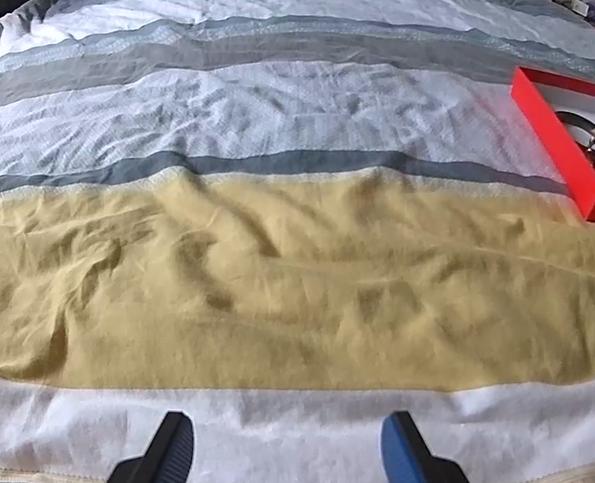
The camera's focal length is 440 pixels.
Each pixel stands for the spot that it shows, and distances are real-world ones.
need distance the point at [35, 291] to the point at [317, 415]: 0.188 m.
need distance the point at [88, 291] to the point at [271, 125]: 0.202 m.
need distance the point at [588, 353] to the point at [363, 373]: 0.141 m.
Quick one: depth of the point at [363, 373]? 0.196 m.
